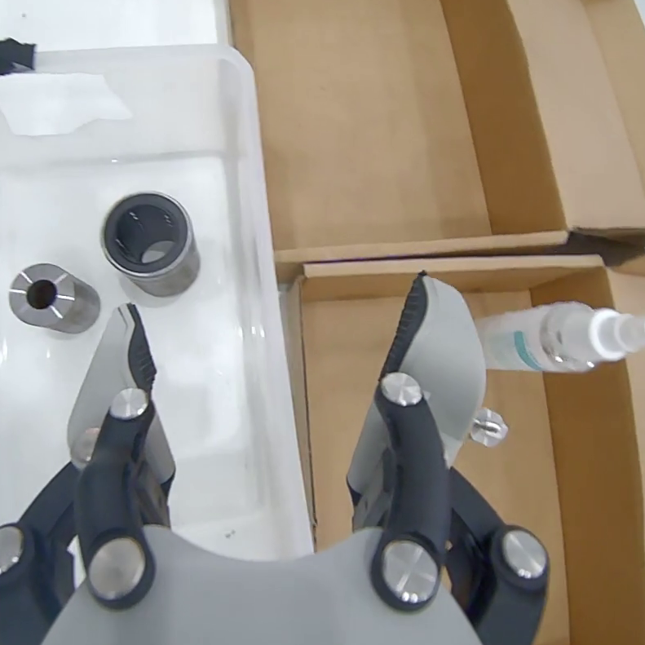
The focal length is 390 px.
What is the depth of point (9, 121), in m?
0.240
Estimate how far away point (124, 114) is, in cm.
25.1
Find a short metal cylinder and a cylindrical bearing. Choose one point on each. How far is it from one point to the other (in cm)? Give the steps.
Short metal cylinder: pixel (46, 298), depth ≈ 23.8 cm
Cylindrical bearing: pixel (147, 235), depth ≈ 24.9 cm
Difference in the image plane ≈ 7.2 cm
Depth difference = 24.9 - 23.8 = 1.1 cm
Distance = √(difference in the image plane² + depth difference²) = √(7.2² + 1.1²) = 7.3 cm
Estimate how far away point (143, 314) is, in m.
0.283
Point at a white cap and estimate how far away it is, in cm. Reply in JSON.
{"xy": [615, 333], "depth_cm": 18.2}
